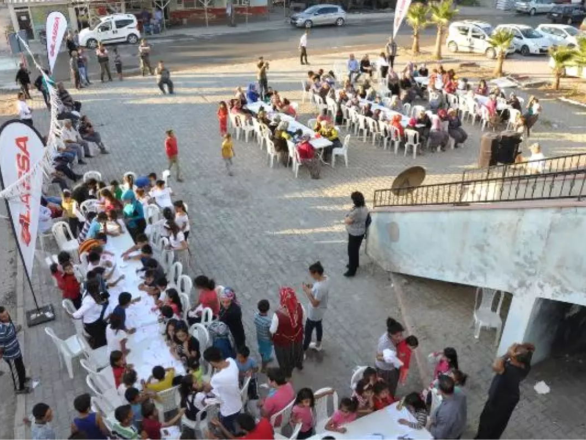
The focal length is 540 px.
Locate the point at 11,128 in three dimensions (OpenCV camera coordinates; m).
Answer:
(-4.10, -1.33, 7.88)

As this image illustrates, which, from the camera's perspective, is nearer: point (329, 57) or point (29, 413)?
point (29, 413)

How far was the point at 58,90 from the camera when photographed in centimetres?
1676

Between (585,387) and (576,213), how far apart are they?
2.74 meters

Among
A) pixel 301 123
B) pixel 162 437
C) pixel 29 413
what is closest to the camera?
pixel 162 437

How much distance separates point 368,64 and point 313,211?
434 inches

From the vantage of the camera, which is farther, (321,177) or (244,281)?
(321,177)

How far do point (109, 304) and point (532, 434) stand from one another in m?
5.95

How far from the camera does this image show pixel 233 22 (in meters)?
34.0

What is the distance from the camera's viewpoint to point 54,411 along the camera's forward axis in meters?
7.34

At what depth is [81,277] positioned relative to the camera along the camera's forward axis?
877cm

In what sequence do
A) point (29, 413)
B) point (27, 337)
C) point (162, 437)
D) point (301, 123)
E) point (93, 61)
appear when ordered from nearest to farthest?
1. point (162, 437)
2. point (29, 413)
3. point (27, 337)
4. point (301, 123)
5. point (93, 61)

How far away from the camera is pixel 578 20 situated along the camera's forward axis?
34394mm

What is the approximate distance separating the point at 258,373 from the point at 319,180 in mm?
7001

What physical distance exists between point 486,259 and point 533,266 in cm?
83

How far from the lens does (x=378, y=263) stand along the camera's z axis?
34.2 ft

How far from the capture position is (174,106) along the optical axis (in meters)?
19.5

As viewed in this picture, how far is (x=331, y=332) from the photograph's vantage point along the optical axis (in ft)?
28.6

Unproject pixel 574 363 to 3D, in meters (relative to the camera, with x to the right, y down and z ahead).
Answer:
(4.13, 2.11, 7.83)

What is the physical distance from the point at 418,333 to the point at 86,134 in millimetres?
11045

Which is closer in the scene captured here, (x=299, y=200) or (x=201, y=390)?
(x=201, y=390)

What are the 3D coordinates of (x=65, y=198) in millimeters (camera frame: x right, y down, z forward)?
(-4446, -426, 10573)

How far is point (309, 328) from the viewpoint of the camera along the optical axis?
8.03 metres
